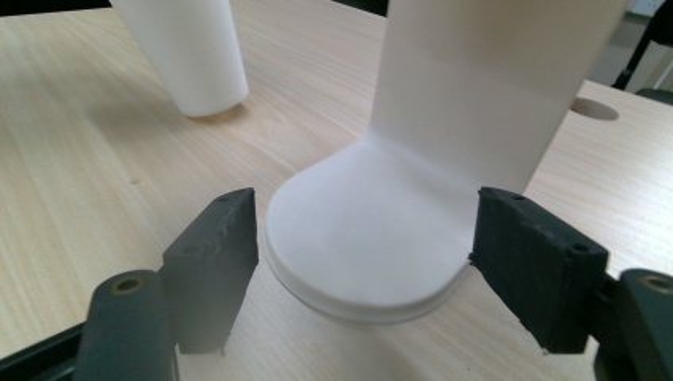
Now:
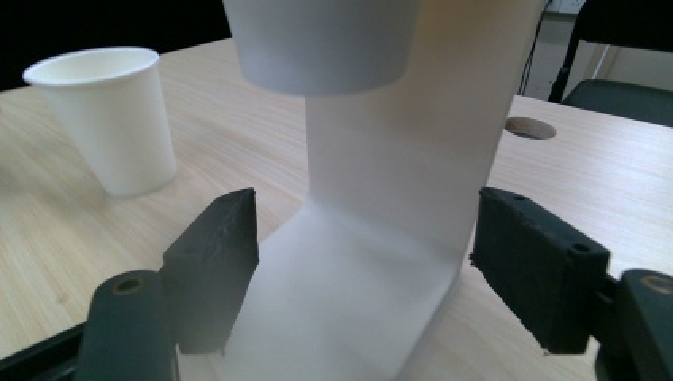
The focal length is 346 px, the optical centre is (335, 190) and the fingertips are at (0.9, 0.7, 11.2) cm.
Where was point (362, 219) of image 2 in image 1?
[420, 153]
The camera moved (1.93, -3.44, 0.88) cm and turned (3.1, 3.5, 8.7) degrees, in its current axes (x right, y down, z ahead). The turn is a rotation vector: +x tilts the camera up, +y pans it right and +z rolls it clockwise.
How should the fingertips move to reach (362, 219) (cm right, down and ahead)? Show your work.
Match in image 1: (420, 153)
Lens distortion: small
With the camera's turn undone = (420, 153) rotated by (-3.1, -3.5, -8.7) degrees = (393, 162)
Shift in y = 162 − 219 = -57 px
Pixels from centre = 162 − 190 = -28 px
Depth = (focal length × move down − pixels from centre × move ahead) ÷ shift = (346 × (-3.44) − (-28) × 0.88) ÷ (-57) = (-1190.24 − (-24.64)) ÷ (-57) = -1165.6 ÷ (-57) = 20.4 cm
Right of the camera = (x − centre x) × depth ÷ focal length = (362 − 335) × 20.4 ÷ 346 = 1.6 cm
Down from the camera = (y − centre y) × depth ÷ focal length = (219 − 190) × 20.4 ÷ 346 = 1.7 cm
Offset = (right, down, depth) − fingertips = (1.6, 1.7, 20.4) − (0.9, 0.7, 11.2) = (0.7, 1.0, 9.2) cm
Between the fingers? no
